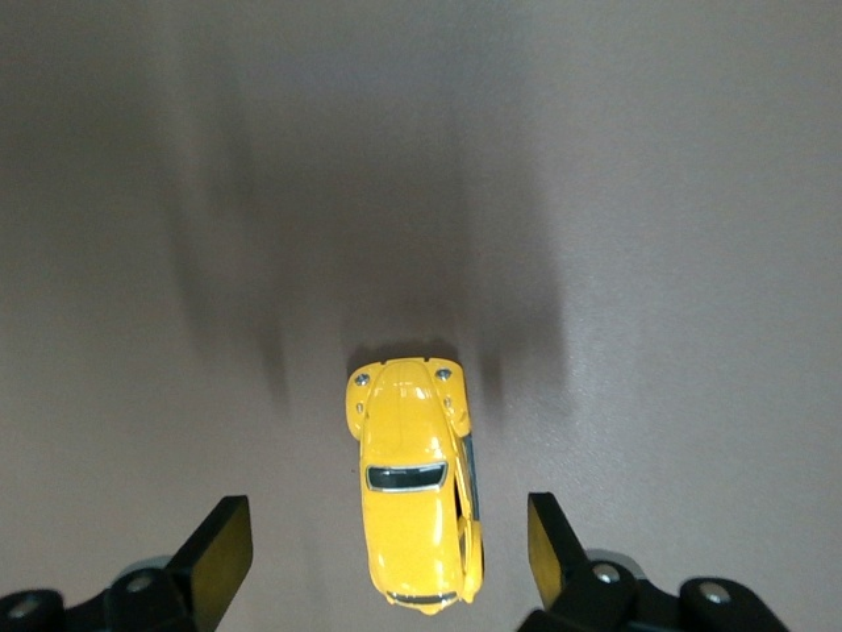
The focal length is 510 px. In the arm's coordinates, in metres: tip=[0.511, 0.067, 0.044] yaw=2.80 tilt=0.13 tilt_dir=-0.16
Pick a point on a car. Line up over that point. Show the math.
Car: at (413, 479)
Spot straight below the gripper: (390, 503)
Error right in the picture ≈ 0.007 m
Error up in the picture ≈ 0.009 m
Picture right, in the arm's axes = (cos(yaw), sin(yaw)) = (cos(2.80), sin(2.80)) = (-0.942, 0.335)
Picture up, in the arm's axes = (-sin(yaw), cos(yaw)) = (-0.335, -0.942)
Move = error right × picture right + error up × picture up = 0.007 × (-0.942, 0.335) + 0.009 × (-0.335, -0.942) = (-0.010, -0.006) m
New position = tip + move = (0.511, 0.067) + (-0.010, -0.006) = (0.501, 0.061) m
Length of the move = √((-0.010)² + (-0.006)²) = 0.012 m
Lined up before the move (within 0.02 m)? 0.012 < 0.02, so yes
